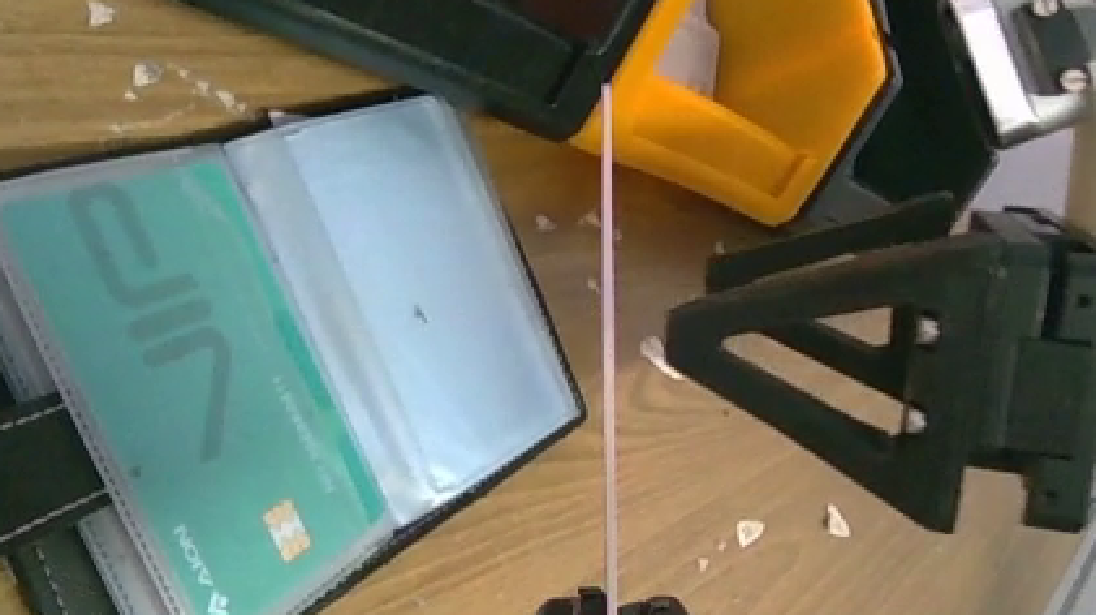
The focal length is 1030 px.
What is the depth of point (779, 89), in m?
0.378
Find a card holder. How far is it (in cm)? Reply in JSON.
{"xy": [14, 480], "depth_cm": 16.4}
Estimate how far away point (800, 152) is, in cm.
36.8
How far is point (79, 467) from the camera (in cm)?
17.2
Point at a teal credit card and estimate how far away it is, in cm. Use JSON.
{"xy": [199, 394], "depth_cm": 19.5}
